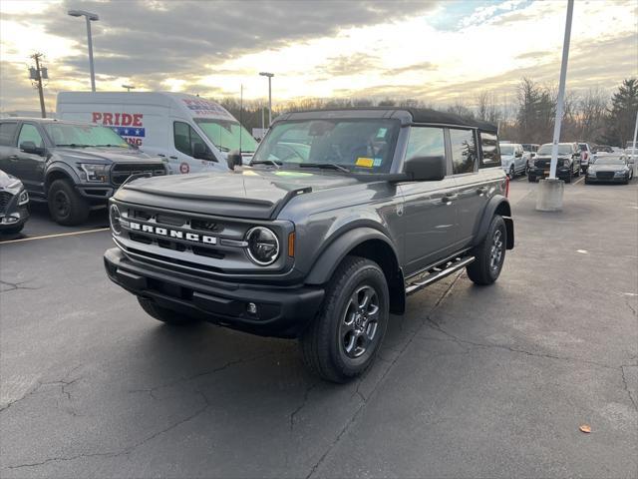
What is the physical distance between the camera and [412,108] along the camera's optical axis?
4.18 metres

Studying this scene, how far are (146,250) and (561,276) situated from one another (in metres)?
5.43

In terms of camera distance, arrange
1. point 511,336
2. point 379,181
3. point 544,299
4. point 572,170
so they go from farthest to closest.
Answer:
point 572,170 → point 544,299 → point 511,336 → point 379,181

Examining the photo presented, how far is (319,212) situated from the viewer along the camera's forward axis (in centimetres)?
292

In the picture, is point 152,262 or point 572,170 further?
point 572,170

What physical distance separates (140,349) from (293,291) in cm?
185

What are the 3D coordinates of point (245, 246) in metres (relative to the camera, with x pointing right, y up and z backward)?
(-0.43, -0.04, -2.76)

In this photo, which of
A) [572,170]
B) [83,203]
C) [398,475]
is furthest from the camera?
[572,170]

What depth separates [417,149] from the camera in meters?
4.11

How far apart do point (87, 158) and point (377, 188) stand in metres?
7.16

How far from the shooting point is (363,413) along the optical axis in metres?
3.01

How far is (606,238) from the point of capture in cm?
914

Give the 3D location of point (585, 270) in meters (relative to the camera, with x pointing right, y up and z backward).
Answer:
(3.78, -0.44, -6.63)

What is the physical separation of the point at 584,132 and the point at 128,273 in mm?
82805

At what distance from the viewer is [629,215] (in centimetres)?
1227

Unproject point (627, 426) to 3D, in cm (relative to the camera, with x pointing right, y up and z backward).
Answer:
(192, -116, -292)

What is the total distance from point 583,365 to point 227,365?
9.23 feet

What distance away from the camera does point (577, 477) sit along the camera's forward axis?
2.45 metres

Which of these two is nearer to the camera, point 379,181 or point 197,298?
point 197,298

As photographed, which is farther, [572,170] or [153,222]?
[572,170]

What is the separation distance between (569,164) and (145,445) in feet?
75.7

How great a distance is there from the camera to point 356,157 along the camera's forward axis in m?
3.94

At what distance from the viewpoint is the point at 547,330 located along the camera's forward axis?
4.43 meters
